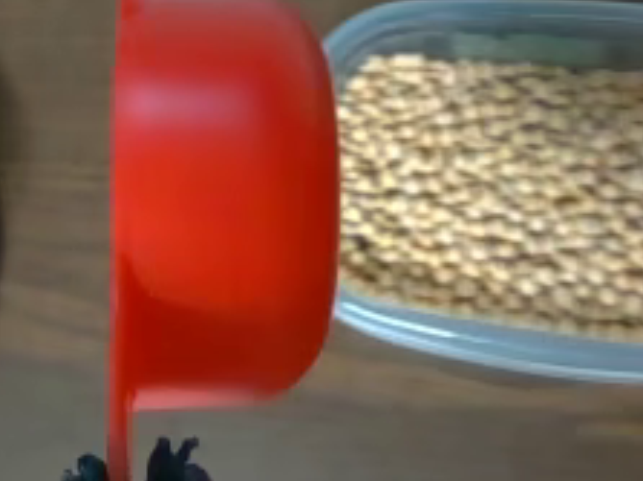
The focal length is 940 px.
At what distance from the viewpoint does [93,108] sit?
1.350 ft

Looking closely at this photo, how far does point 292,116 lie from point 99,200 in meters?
0.314

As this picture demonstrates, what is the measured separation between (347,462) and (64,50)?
0.220m

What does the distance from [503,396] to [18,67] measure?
25.2 cm

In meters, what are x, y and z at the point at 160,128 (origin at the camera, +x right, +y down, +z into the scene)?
(-0.017, -0.012, 0.098)

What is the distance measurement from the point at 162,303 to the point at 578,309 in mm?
251

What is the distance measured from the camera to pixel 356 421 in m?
0.376

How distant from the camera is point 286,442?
37.5 cm

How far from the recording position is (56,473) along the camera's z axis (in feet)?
1.239

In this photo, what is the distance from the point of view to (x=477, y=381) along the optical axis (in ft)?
1.236

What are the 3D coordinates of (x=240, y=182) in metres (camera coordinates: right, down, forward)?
(-0.009, -0.006, 0.099)

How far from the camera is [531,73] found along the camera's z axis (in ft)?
1.133

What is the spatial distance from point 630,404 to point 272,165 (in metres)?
0.301

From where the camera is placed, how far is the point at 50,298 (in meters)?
0.394

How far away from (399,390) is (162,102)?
291 millimetres

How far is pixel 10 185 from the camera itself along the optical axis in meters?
0.407

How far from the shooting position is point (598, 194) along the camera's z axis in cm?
33.4

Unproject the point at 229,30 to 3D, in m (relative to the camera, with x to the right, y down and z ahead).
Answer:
(-0.011, -0.024, 0.107)
